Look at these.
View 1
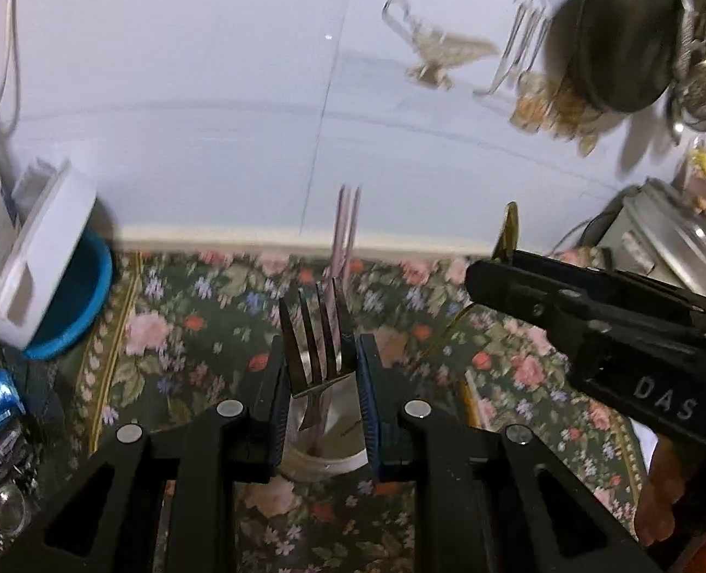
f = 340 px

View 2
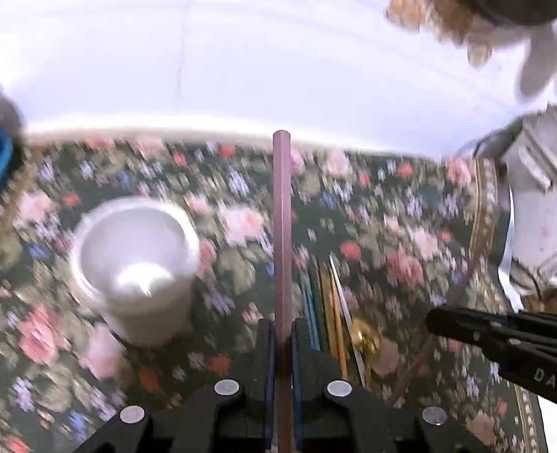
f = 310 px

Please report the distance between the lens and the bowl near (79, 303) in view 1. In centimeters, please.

28.9 cm

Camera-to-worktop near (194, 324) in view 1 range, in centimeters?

33.0 cm

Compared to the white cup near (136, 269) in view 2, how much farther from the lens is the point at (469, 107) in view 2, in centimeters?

16.2 cm

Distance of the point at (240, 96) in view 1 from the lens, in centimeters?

25.9 cm

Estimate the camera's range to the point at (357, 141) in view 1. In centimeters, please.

32.3 cm

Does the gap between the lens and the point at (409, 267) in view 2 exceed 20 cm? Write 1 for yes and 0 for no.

1

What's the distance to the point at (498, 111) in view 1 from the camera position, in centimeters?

32.0 cm

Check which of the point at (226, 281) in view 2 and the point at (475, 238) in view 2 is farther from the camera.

the point at (475, 238) in view 2

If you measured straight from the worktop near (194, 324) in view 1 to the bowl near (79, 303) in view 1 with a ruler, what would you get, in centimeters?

14.7 cm

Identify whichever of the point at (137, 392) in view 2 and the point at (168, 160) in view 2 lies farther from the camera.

the point at (168, 160) in view 2

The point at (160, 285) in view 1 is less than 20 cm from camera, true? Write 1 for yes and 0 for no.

0

